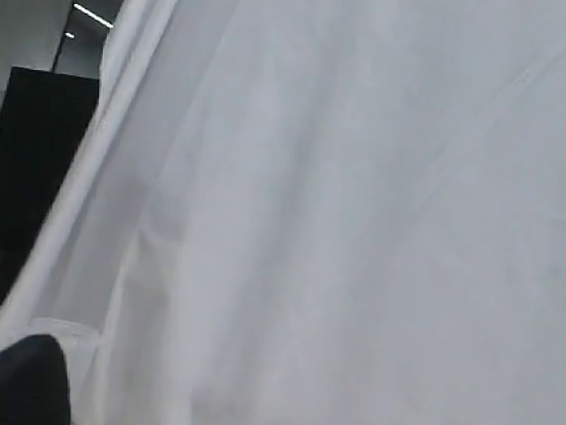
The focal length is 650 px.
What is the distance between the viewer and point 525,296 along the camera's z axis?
766 mm

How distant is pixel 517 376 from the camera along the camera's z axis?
2.448ft

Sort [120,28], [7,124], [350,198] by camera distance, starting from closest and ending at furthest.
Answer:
1. [350,198]
2. [120,28]
3. [7,124]

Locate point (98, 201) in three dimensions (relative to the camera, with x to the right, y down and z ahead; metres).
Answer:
(-0.294, -0.018, 1.048)

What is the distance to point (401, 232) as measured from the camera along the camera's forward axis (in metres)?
0.85

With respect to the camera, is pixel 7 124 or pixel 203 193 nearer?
pixel 203 193

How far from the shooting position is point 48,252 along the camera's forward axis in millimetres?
1023

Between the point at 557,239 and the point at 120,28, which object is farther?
the point at 120,28

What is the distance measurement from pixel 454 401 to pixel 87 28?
227.14 inches

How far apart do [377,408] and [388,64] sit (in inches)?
18.37

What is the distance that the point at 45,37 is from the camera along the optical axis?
5695 millimetres

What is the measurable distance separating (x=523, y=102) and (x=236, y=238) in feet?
1.41

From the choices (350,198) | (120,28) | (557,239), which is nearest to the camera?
(557,239)

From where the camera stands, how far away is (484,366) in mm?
767

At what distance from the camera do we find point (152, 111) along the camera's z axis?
1.04 metres

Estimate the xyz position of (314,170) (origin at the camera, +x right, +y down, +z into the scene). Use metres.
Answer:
(0.045, -0.059, 0.922)

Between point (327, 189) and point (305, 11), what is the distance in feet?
0.94

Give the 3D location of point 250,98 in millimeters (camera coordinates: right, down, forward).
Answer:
(-50, -173, 988)

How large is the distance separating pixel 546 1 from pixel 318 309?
0.50 meters

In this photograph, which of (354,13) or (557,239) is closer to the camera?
(557,239)

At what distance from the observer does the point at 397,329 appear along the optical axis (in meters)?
0.82

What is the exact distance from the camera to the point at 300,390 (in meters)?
0.86

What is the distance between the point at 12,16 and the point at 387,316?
5.53 meters
